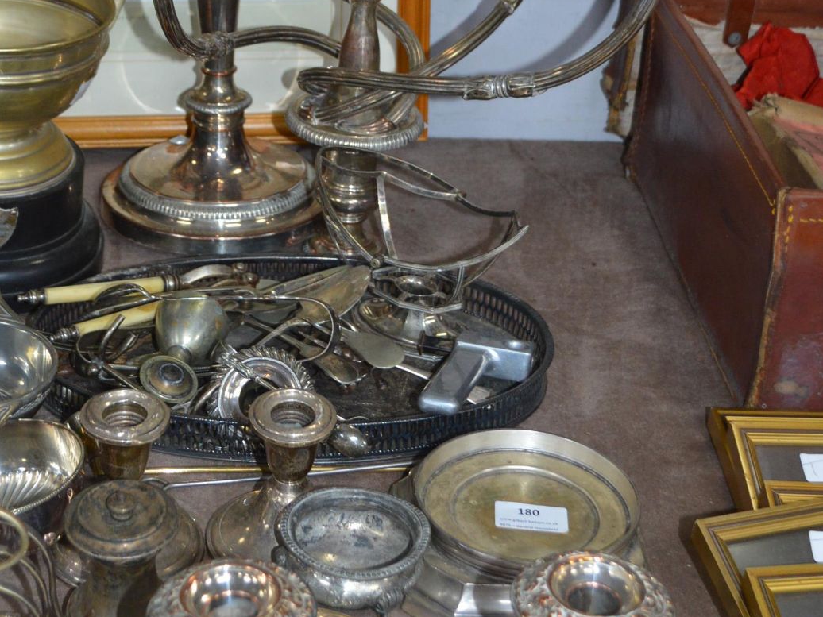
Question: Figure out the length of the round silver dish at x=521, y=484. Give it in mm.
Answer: 116

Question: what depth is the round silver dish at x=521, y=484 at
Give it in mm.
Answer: 1160

